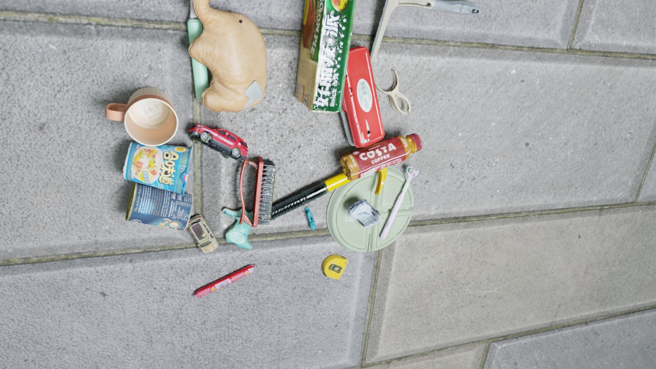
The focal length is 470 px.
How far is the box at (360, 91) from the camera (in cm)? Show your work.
Edges: (350, 49), (368, 146)
Actual span across the line of sight ≈ 20.5 cm
Span in pixels = √((368 − 350)² + (146 − 49)²) = 99 px
Distance from the camera = focal length × actual span ÷ span in pixels = 470 × 20.5 ÷ 99 = 97.3 cm
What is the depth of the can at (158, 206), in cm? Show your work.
Edges: (129, 201), (190, 212)
Actual span across the line of sight ≈ 12.0 cm
Span in pixels = √((190 − 129)² + (212 − 201)²) = 62 px
Distance from the camera = focal length × actual span ÷ span in pixels = 470 × 12.0 ÷ 62 = 91.0 cm
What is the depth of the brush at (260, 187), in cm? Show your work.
Edges: (259, 156), (253, 227)
Actual span across the line of sight ≈ 14.6 cm
Span in pixels = √((259 − 253)² + (227 − 156)²) = 71 px
Distance from the camera = focal length × actual span ÷ span in pixels = 470 × 14.6 ÷ 71 = 96.6 cm
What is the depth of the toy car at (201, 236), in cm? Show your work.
Edges: (192, 216), (212, 251)
Actual span across the line of sight ≈ 8.5 cm
Span in pixels = √((212 − 192)² + (251 − 216)²) = 40 px
Distance from the camera = focal length × actual span ÷ span in pixels = 470 × 8.5 ÷ 40 = 99.9 cm
